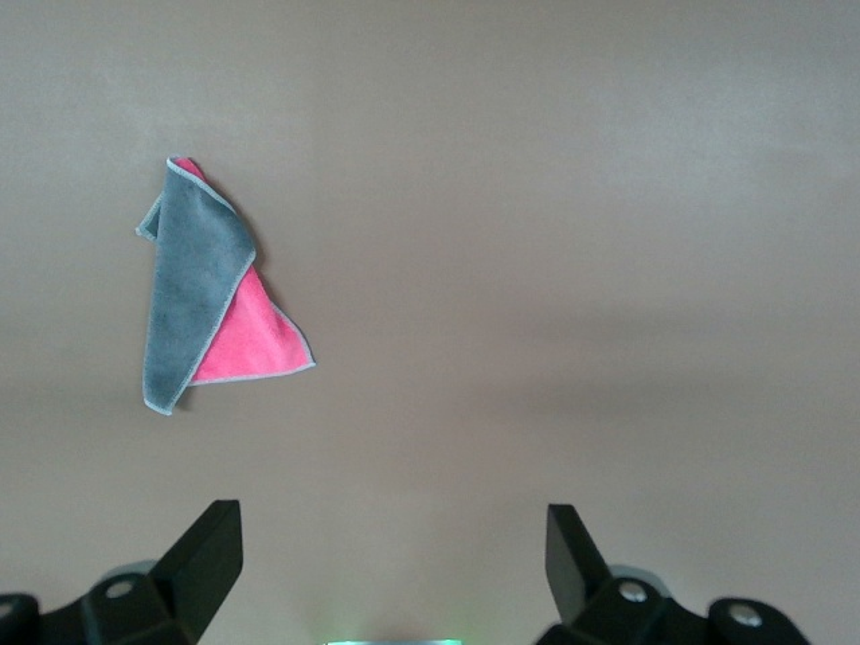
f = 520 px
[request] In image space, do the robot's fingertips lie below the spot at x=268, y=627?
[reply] no
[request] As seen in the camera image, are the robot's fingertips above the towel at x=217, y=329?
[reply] no
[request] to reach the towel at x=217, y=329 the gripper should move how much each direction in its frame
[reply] 8.5 in to the left / 0.4 in up / 15.4 in forward
